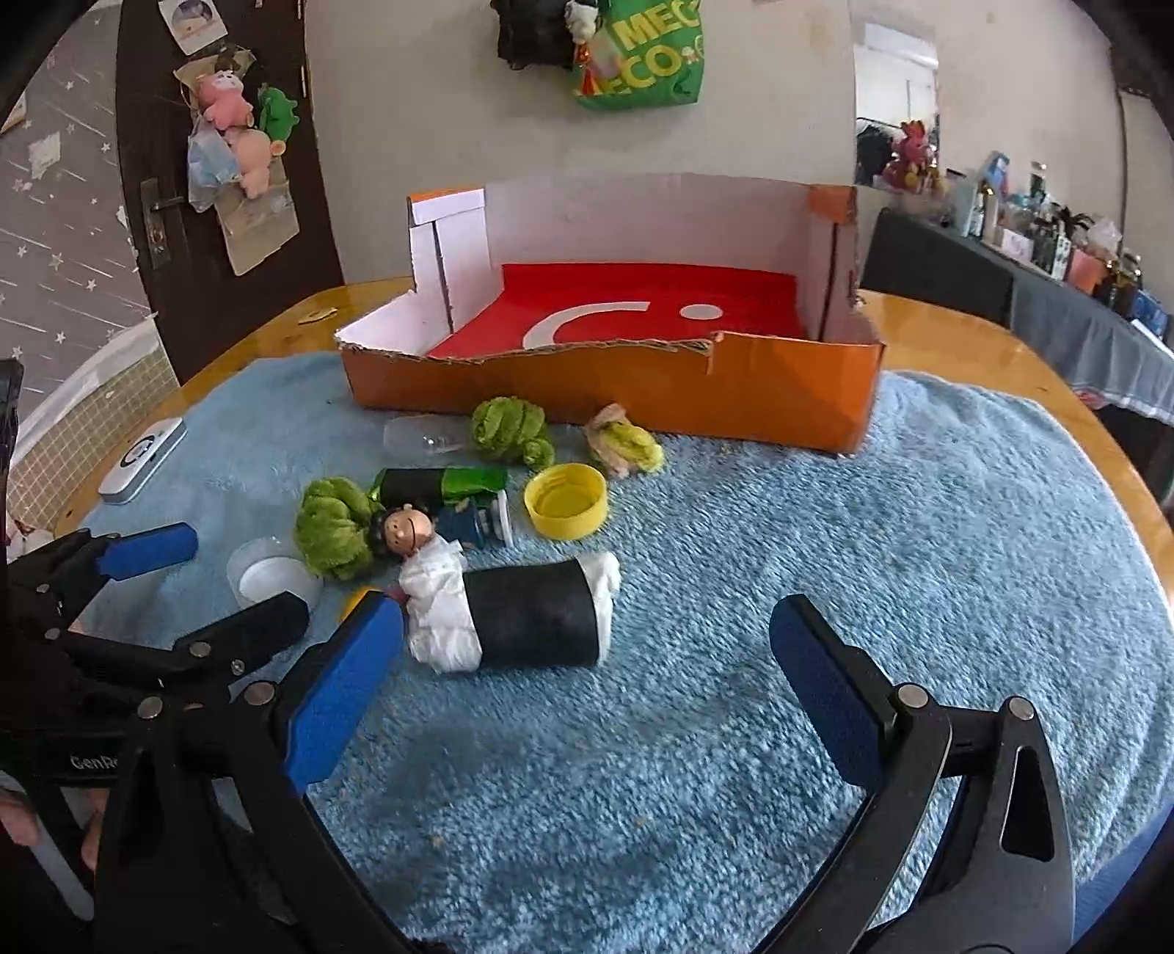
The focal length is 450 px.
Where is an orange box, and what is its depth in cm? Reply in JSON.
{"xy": [743, 362], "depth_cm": 16.1}
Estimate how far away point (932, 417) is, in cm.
20.5
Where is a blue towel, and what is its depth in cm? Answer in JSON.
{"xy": [654, 800], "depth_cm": 9.1}
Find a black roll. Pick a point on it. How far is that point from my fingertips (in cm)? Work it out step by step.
Where the fingertips would meet: pixel (587, 593), depth ≈ 12.9 cm
Black roll: pixel (532, 614), depth ≈ 11.9 cm
Ahead = object depth - fingertip depth = 11.9 - 12.9 = -1.0 cm
Right of the fingertips ≈ -1.5 cm
Down from the fingertips ≈ 0.3 cm
Total distance = √(ahead² + right² + down²) = √((-1.0)² + (-1.5)² + 0.3²) = 1.8 cm
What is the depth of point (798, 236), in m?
0.292
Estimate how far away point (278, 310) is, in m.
1.192
